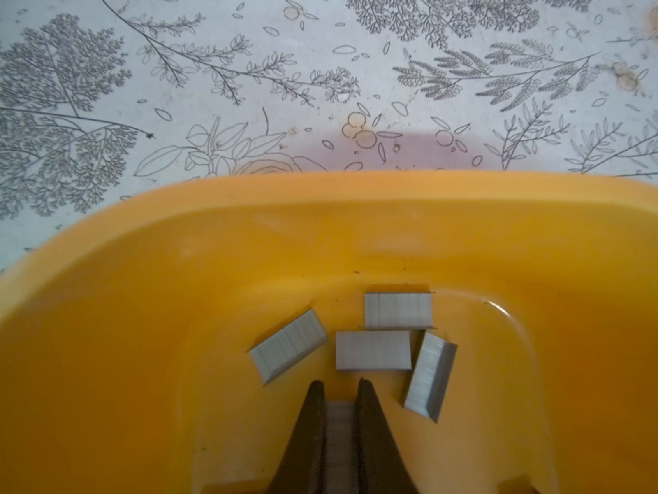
Of the point at column 269, row 167 and the point at column 361, row 426, which sits deeper in the scene?
Answer: the point at column 269, row 167
Range to the point at column 427, row 474? Roughly is fine. Spell it out.
Answer: ten centimetres
Distance from camera to the point at column 44, row 187: does it exceed 8 centimetres?
Answer: yes
